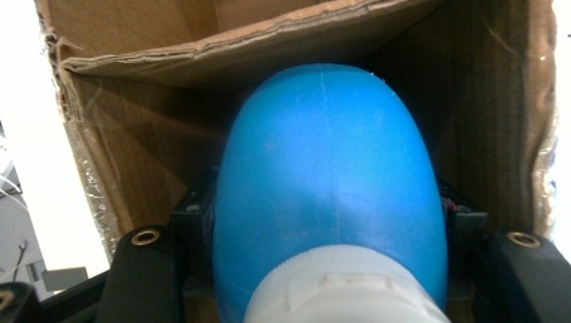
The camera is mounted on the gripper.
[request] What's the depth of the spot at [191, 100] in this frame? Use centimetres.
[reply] 12 cm
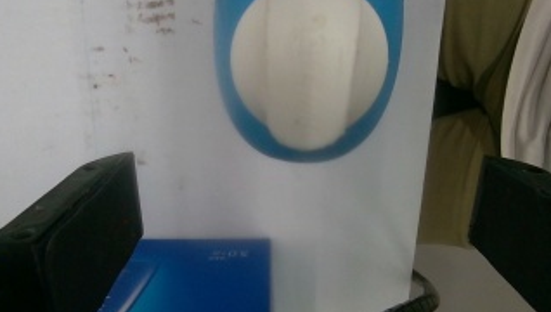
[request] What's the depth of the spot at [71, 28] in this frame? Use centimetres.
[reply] 31 cm
